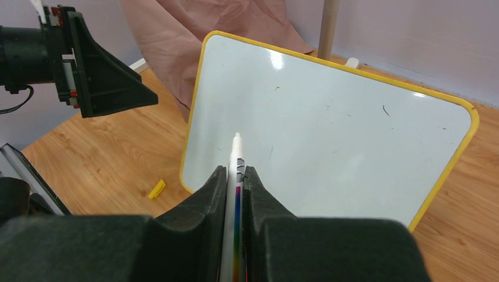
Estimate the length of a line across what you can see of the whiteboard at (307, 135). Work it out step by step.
True size ≈ 34.7 cm
Edges: (192, 108), (451, 169)
Size in pixels = √((451 - 192)² + (169 - 108)²) = 266 px
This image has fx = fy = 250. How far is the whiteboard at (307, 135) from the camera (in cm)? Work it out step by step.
Depth = focal length · true size / size in pixels = 250 · 34.7 / 266 = 32.6 cm
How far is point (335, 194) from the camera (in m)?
0.323
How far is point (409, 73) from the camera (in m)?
0.625
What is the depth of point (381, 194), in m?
0.294
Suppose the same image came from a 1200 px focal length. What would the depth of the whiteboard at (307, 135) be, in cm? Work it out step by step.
Depth = focal length · true size / size in pixels = 1200 · 34.7 / 266 = 156.5 cm
